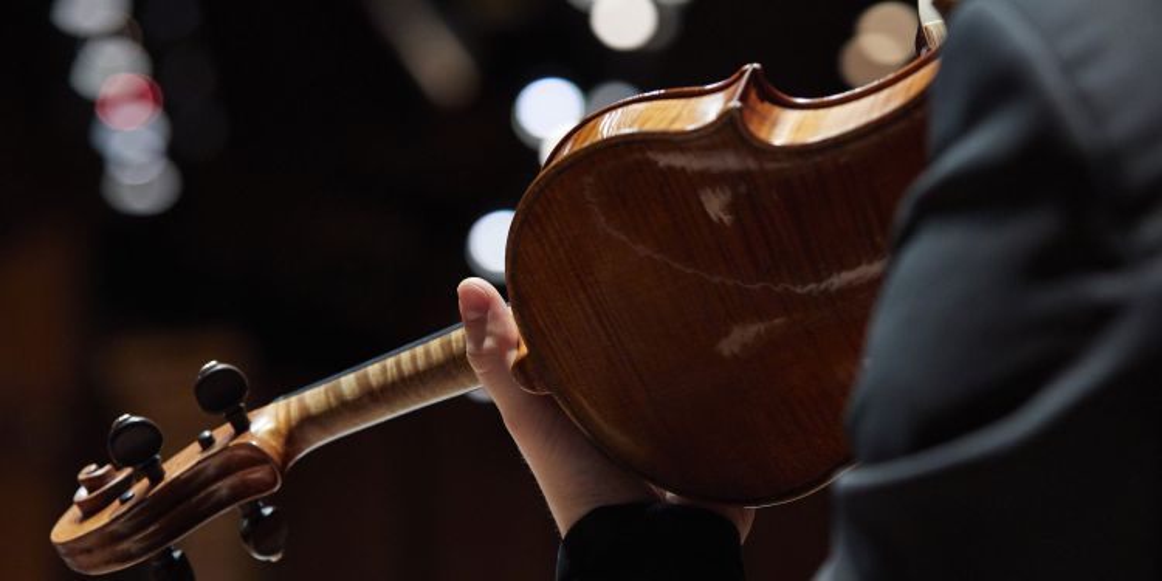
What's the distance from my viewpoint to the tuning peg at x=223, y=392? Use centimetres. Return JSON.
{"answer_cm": 85.0}
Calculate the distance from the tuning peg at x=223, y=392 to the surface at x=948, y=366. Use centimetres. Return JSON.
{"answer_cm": 44.4}
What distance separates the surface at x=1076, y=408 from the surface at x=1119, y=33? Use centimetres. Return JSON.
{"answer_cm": 10.3}
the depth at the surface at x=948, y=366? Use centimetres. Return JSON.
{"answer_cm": 49.6}
